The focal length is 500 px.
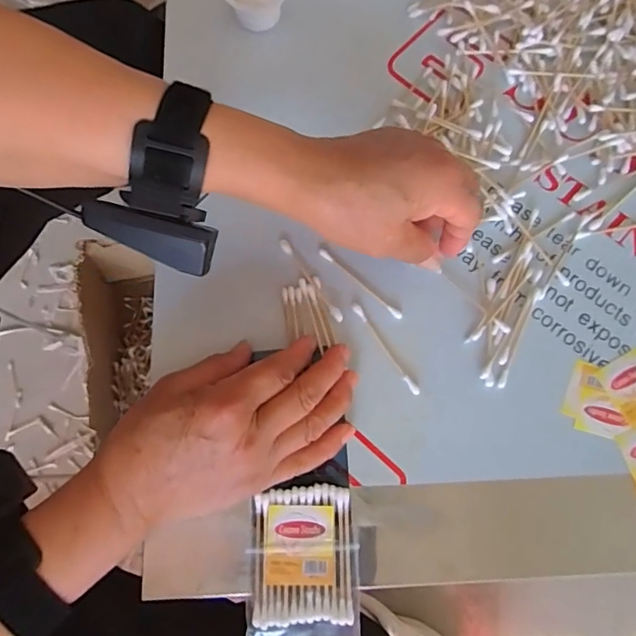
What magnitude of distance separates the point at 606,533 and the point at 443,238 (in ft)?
0.67

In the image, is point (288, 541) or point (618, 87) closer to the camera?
point (288, 541)

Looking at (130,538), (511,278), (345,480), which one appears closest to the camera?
(130,538)

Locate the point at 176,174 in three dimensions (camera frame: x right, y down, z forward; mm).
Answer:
(-69, -70, 247)

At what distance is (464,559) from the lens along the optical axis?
0.30m

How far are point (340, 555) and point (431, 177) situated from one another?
0.725ft

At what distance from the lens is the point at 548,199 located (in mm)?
368

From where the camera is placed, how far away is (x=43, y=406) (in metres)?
0.76

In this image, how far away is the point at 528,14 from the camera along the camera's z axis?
400 mm

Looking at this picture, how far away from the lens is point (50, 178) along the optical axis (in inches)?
10.09

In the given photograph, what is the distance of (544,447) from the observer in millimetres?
323

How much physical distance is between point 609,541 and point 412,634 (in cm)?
43.1

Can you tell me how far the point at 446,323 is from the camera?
13.43 inches

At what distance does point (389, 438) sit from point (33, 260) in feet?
2.40

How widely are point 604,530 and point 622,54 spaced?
0.35 metres

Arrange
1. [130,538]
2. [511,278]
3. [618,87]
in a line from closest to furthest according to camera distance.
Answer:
[130,538] → [511,278] → [618,87]

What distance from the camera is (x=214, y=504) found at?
29.0cm

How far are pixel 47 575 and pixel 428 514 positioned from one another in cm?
21.0

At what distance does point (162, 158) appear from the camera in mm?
241

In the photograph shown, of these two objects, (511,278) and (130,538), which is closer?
(130,538)

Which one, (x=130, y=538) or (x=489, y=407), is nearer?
(x=130, y=538)

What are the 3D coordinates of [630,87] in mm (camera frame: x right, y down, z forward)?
(240, -178, 388)

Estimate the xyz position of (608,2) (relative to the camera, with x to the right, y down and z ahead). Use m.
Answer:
(0.228, -0.248, 0.397)
